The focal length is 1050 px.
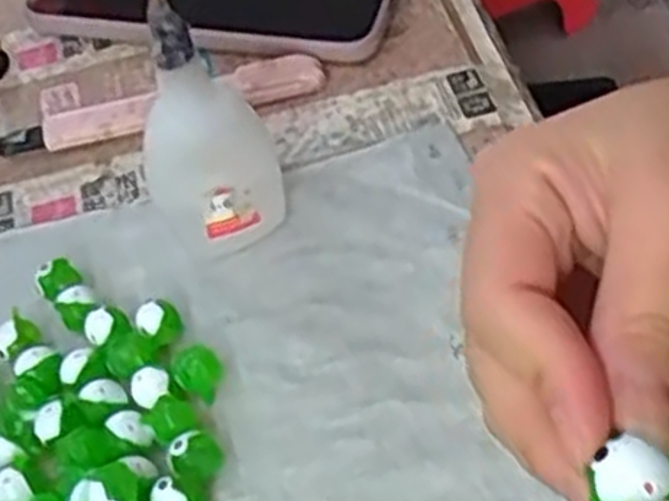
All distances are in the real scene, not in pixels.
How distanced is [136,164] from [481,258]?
23.7 centimetres

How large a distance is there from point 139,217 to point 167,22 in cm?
10.5

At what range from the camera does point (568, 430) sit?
19.1 cm

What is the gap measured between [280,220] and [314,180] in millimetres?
23

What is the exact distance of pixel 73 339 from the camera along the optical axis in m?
0.368

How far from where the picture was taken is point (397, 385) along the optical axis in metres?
0.338

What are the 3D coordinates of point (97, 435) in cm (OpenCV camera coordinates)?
(-7.3, 5.7, 33.0)

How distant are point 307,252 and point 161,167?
2.48 inches

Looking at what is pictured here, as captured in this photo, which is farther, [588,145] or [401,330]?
[401,330]

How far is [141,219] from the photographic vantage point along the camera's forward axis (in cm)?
40.3

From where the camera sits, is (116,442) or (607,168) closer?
(607,168)

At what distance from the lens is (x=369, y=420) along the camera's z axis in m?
0.332

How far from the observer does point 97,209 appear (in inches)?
16.15

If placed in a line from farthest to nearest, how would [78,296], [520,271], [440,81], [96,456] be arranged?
[440,81] > [78,296] > [96,456] > [520,271]

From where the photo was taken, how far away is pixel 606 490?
0.186m

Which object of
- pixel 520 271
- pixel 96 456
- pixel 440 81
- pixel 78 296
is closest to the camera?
pixel 520 271

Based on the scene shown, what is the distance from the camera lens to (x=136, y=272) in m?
0.386

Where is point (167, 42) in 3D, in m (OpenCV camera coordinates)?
(-0.051, -0.063, 0.323)

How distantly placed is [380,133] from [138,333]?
0.412 feet

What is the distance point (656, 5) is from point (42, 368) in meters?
1.503

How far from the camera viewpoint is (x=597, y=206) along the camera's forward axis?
8.45 inches

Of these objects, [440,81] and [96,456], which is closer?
[96,456]

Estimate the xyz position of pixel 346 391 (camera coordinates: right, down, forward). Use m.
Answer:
(0.004, 0.046, 0.341)
